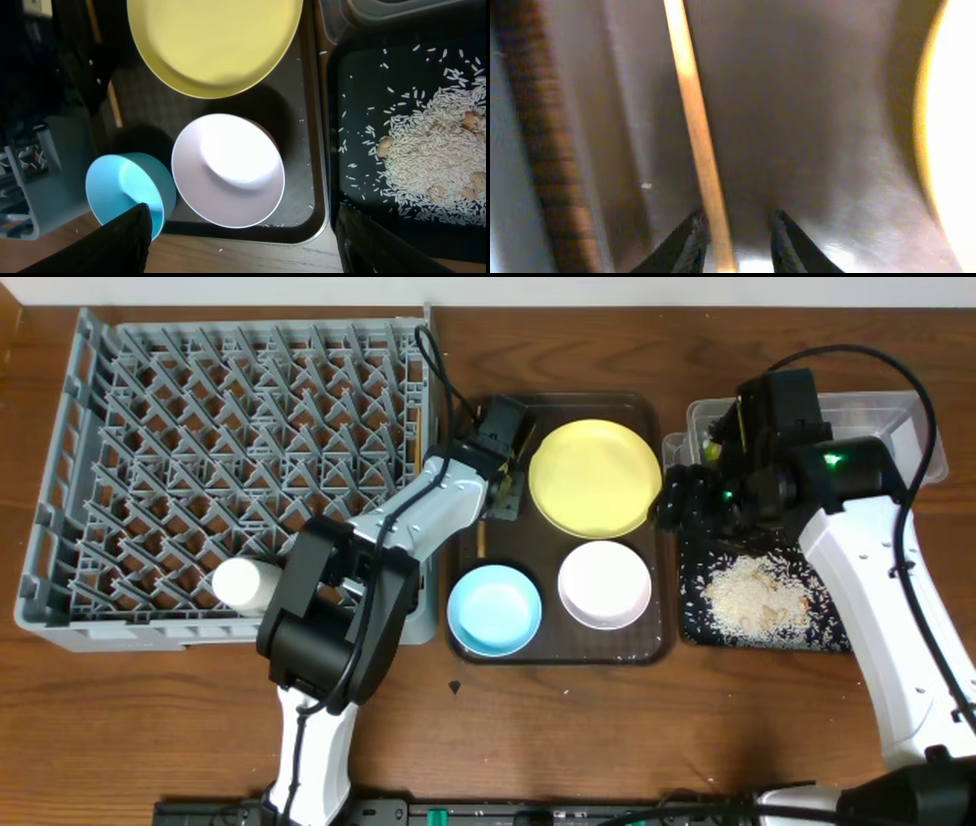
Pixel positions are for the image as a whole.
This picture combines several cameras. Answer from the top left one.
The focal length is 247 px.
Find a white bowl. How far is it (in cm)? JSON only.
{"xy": [228, 170], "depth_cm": 29.1}
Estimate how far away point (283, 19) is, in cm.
23.1
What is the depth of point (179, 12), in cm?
26.4
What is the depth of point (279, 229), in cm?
29.1
